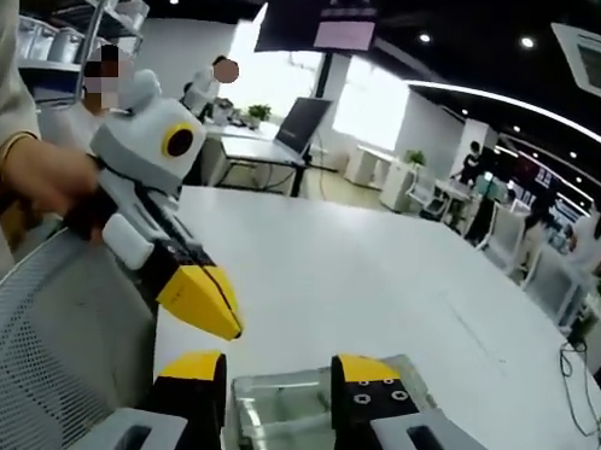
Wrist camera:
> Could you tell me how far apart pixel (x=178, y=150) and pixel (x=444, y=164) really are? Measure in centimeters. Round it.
Roughly 650 centimeters
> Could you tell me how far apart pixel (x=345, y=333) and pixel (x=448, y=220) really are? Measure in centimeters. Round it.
Roughly 401 centimeters
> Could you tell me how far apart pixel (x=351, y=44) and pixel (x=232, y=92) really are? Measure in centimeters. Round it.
Roughly 407 centimeters
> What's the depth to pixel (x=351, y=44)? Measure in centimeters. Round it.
Roughly 64 centimeters
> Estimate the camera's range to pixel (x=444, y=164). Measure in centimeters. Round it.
Roughly 538 centimeters
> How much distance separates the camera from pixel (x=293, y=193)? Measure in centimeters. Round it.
Roughly 106 centimeters
